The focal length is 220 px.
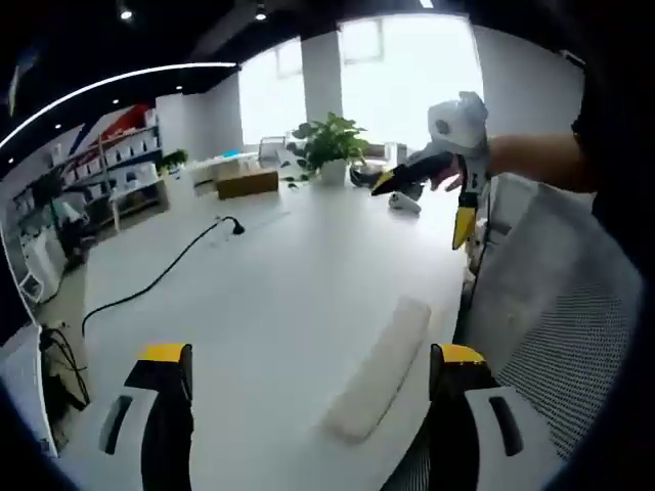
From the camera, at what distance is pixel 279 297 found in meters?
0.386

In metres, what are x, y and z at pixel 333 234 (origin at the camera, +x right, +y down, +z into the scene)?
(0.038, -0.035, 0.596)

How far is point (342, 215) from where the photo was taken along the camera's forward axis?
72.3cm

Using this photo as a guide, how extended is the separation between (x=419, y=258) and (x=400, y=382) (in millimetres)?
325

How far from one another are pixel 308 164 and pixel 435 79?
2.106 meters

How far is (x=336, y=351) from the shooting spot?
0.285 m

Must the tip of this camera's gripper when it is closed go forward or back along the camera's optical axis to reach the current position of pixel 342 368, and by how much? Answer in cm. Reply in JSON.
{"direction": "forward", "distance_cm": 13.5}

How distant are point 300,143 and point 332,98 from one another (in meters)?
1.980

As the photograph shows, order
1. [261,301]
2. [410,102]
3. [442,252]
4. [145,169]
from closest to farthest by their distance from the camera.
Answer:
[261,301] < [442,252] < [410,102] < [145,169]

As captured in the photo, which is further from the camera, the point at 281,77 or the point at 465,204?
the point at 281,77

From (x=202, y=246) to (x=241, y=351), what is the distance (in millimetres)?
388

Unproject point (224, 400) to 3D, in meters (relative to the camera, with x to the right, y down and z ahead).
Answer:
(-0.122, 0.197, 0.207)

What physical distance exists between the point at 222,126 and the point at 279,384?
538.9cm

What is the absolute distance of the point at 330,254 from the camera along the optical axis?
510mm

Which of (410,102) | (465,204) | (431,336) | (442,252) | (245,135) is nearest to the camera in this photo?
(465,204)

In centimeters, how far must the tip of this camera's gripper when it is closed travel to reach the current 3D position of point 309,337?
20.3

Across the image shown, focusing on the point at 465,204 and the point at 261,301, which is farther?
the point at 261,301

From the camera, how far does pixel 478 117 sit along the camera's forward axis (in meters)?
0.175

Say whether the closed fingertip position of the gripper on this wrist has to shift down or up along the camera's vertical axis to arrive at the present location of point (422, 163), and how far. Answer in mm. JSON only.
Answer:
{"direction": "up", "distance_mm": 173}

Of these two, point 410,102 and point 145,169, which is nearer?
point 410,102

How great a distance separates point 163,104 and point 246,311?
5753mm

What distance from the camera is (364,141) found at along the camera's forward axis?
1.005 m

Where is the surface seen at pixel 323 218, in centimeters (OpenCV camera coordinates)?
(1.5, -9.4, 69.9)

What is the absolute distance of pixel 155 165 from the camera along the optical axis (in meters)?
2.348

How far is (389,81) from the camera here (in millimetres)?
1905

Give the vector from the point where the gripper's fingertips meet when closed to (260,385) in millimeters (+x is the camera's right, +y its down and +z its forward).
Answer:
(-75, 130, 110)

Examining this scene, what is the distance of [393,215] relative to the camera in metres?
0.721
